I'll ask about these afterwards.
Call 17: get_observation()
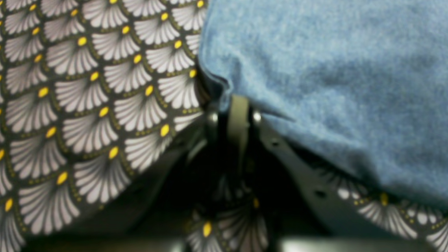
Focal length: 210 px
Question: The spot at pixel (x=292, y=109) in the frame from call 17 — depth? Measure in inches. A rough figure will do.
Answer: 5 inches

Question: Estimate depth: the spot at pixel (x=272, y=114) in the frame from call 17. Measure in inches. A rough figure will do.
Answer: 5 inches

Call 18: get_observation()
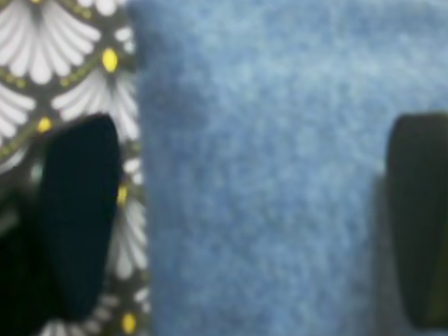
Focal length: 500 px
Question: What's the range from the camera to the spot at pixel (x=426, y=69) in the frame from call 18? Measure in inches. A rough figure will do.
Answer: 5 inches

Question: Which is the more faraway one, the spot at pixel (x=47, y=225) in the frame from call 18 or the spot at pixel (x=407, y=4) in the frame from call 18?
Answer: the spot at pixel (x=407, y=4) in the frame from call 18

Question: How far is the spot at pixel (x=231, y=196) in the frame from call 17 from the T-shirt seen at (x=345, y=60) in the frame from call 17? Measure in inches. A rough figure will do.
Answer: 4 inches

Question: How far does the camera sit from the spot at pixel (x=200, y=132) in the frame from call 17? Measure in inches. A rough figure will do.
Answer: 4 inches

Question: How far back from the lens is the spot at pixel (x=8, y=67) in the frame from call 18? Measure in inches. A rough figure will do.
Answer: 6 inches

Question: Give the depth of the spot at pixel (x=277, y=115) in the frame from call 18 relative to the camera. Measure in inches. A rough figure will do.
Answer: 4 inches

